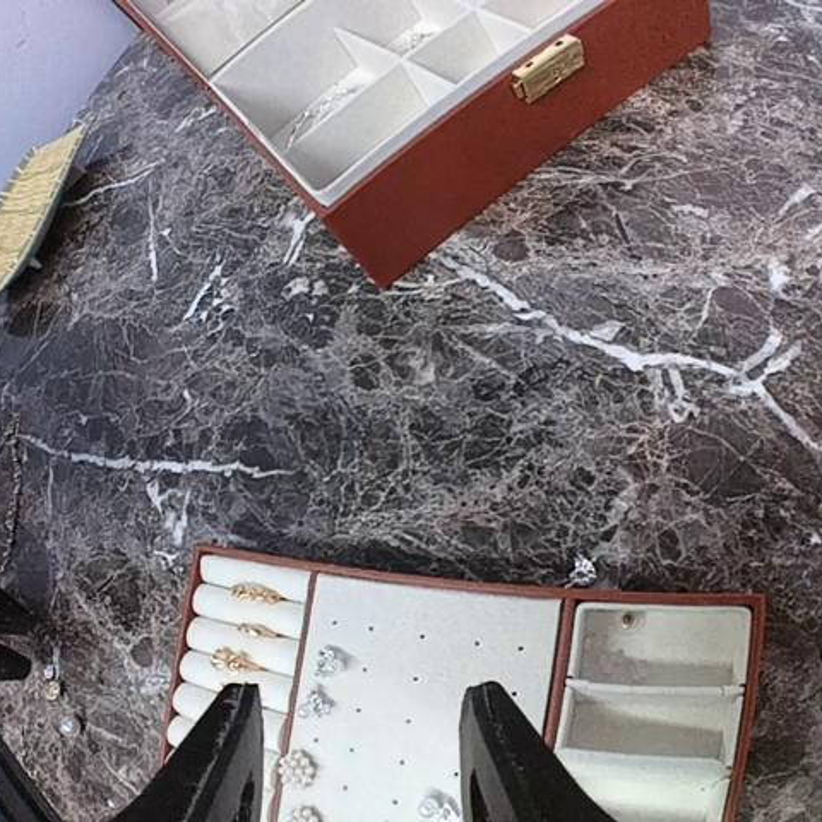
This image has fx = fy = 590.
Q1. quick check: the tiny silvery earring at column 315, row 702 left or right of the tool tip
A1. Left

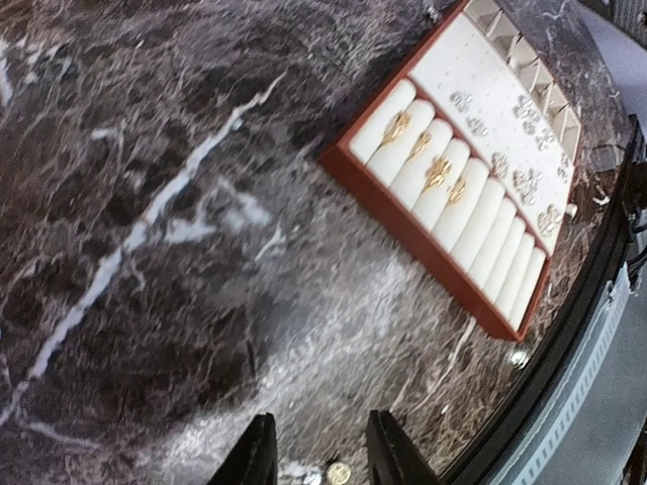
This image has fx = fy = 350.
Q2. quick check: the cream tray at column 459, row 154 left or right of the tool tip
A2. Right

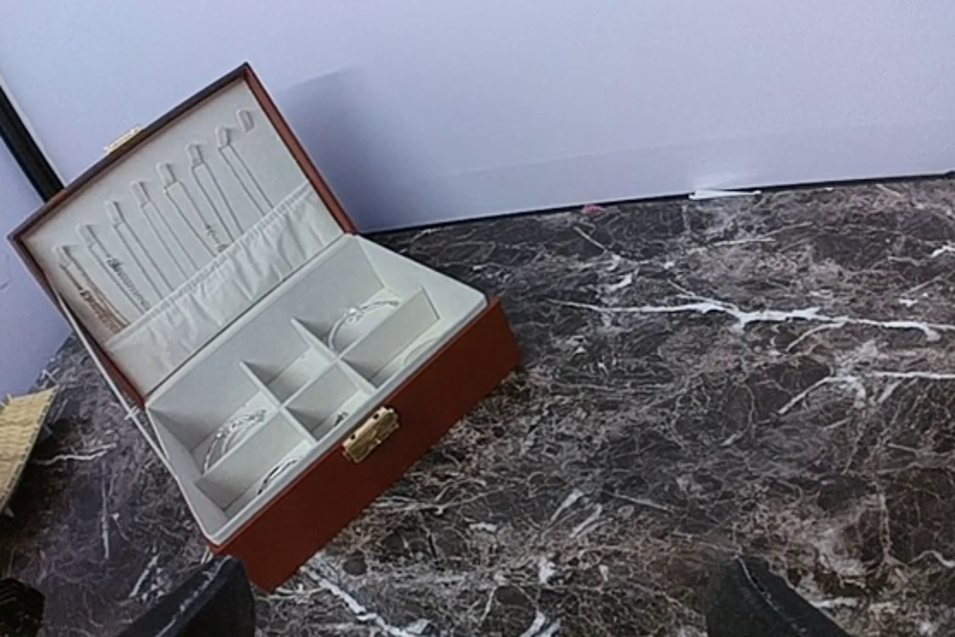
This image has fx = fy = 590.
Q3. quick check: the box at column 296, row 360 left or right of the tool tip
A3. Left

